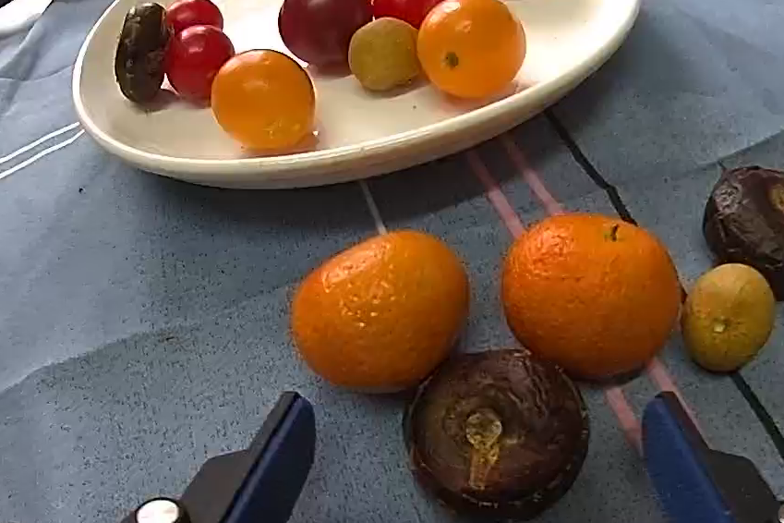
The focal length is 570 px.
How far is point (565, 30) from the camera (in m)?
0.22
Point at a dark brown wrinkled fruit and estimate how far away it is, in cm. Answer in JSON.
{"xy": [497, 424], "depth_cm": 11.6}
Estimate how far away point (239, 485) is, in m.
0.08
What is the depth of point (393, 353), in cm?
11.9
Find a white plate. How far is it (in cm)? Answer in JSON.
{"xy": [579, 15], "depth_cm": 22.6}
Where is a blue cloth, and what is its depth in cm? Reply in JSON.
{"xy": [30, 328], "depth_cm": 15.3}
